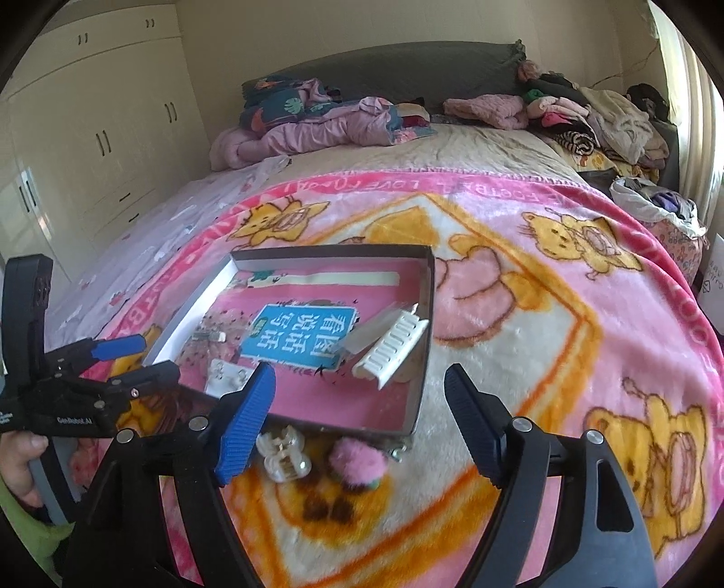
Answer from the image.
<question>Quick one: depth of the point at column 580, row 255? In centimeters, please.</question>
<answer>31.2 cm</answer>
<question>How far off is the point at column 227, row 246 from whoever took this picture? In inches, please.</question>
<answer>19.9 in</answer>
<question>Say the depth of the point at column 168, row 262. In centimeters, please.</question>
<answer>52.2 cm</answer>
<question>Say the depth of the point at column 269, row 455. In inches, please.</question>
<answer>6.8 in</answer>
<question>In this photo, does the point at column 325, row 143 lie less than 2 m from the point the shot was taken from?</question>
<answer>Yes</answer>
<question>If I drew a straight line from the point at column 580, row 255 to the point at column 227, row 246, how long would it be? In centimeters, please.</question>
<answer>62.3 cm</answer>
